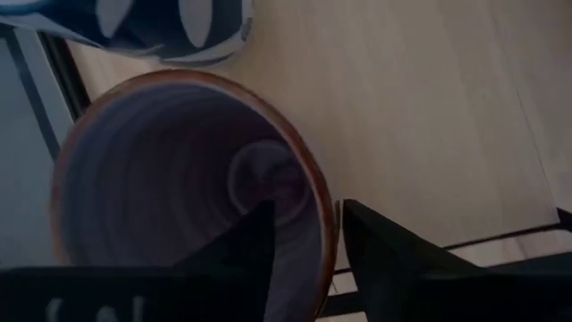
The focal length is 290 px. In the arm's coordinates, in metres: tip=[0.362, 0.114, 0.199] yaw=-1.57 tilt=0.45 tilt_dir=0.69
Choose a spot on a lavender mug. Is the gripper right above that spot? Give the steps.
Lavender mug: pixel (180, 180)
Going straight down, the gripper lands at: (337, 195)
Offset right in the picture ≈ -0.060 m
Offset up in the picture ≈ 0.012 m
Picture right, in the arm's axes = (cos(yaw), sin(yaw)) = (cos(-1.57), sin(-1.57)) = (0.001, -1.000)
Picture up, in the arm's axes = (-sin(yaw), cos(yaw)) = (1.000, 0.001)
Move = offset right × picture right + offset up × picture up = -0.060 × (0.001, -1.000) + 0.012 × (1.000, 0.001) = (0.012, 0.060) m
Target = tip + move = (0.362, 0.114) + (0.012, 0.060) = (0.374, 0.174) m
Distance to move = √(0.012² + 0.060²) = 0.061 m
Lined up (within 0.02 m)? 0.061 ≥ 0.02, so no
